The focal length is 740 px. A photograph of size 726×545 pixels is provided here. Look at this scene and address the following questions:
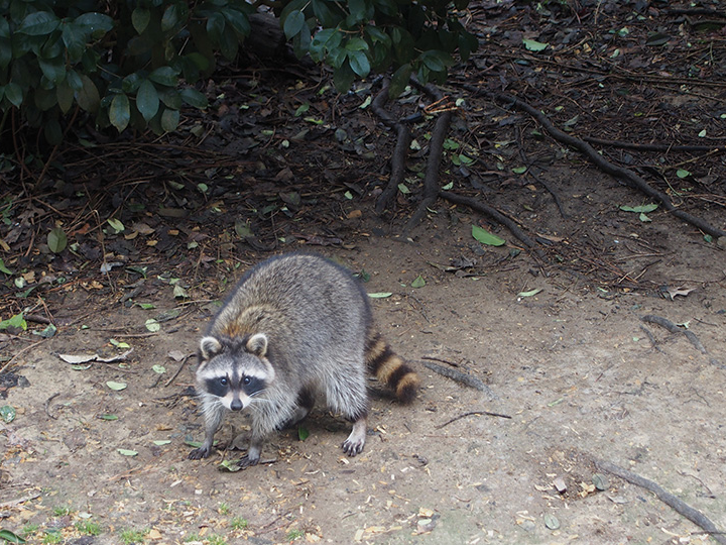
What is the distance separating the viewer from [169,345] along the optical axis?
438cm

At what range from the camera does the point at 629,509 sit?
3.14m

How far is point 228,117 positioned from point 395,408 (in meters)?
3.63

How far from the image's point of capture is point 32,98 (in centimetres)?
489

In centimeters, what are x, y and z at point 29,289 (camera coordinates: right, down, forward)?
(-210, 10, 469)

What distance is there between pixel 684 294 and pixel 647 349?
777 millimetres

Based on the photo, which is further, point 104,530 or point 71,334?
point 71,334

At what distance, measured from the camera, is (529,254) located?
5334 mm

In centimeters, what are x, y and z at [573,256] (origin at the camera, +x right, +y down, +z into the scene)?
(150, -11, 528)

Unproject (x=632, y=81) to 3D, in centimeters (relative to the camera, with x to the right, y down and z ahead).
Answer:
(255, -180, 698)

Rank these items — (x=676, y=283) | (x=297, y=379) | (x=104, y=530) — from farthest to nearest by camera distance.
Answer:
(x=676, y=283), (x=297, y=379), (x=104, y=530)

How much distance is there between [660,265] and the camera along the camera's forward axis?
5128 millimetres

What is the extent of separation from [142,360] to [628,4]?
20.9 feet

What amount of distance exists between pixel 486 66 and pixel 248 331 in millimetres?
4754

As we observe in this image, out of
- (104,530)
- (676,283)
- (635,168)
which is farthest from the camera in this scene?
(635,168)

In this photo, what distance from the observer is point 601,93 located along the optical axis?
6958 millimetres

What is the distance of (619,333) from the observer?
439 centimetres

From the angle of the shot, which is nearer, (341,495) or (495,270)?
(341,495)

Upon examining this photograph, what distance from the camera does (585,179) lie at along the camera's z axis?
604cm

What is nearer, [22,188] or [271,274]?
[271,274]

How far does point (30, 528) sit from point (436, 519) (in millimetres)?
1669

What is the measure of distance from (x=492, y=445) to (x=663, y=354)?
1.26 m

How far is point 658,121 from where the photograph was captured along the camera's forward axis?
6.52 metres
